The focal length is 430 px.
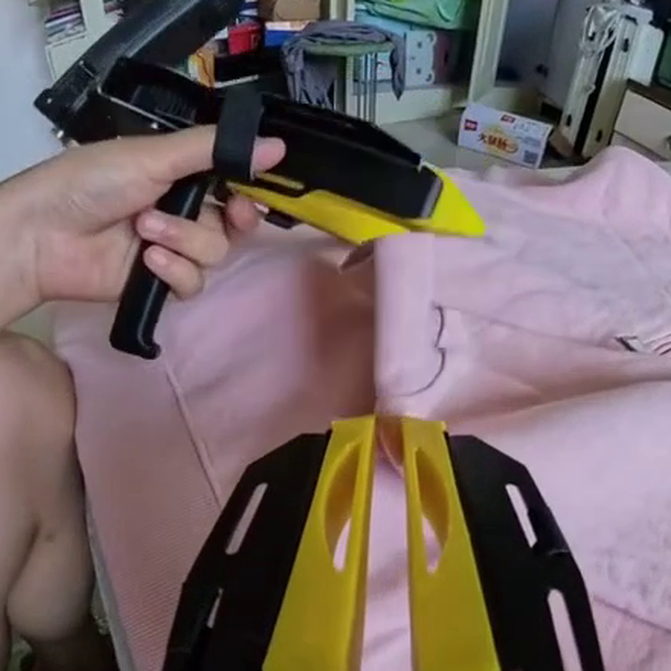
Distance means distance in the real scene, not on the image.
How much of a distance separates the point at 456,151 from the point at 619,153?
169.7 cm

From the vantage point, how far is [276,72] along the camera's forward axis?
7.380 ft

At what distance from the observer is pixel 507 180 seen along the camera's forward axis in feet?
1.977

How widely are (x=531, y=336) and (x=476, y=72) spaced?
234.6cm

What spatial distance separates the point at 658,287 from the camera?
438 millimetres

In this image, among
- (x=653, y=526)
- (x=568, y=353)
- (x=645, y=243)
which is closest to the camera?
(x=653, y=526)

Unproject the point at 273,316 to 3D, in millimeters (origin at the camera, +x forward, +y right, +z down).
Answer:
(355, -50, -16)

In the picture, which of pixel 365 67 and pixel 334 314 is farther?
pixel 365 67

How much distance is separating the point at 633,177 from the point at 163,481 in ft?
2.227

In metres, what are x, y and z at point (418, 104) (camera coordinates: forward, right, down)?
(2.374, 0.436, -1.362)

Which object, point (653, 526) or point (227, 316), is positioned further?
point (227, 316)

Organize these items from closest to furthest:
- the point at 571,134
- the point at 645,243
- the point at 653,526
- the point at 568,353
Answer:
1. the point at 653,526
2. the point at 568,353
3. the point at 645,243
4. the point at 571,134

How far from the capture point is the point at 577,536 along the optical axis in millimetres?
241

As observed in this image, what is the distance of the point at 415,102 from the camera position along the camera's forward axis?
92.64 inches

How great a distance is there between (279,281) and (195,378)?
11.0 cm

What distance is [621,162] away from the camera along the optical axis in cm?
52.5

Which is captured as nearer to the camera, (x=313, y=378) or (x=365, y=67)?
(x=313, y=378)

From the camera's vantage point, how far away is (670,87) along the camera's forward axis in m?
1.535

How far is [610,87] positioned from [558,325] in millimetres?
2047

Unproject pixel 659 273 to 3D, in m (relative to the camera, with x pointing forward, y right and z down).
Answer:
(0.458, 0.403, -0.100)

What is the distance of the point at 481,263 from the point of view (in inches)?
16.94

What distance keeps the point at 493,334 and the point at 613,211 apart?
34.1 centimetres

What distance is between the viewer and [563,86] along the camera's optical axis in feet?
7.863
